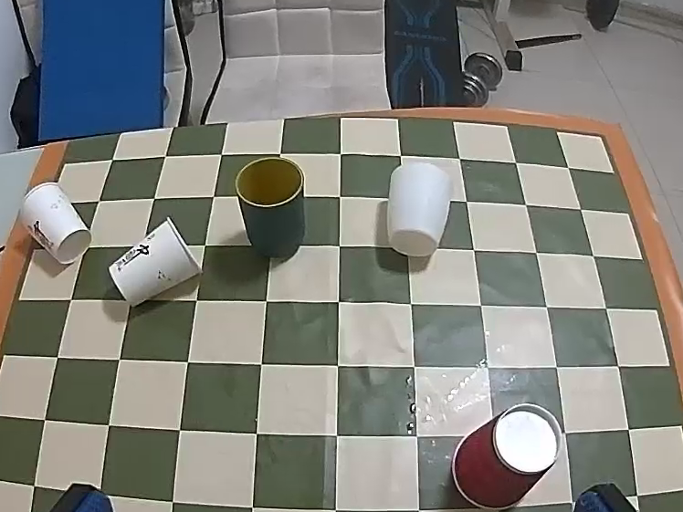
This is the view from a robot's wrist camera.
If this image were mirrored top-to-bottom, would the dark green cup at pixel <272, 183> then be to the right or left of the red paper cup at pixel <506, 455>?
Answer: Left.
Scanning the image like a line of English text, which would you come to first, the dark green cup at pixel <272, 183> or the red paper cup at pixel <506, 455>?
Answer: The dark green cup.
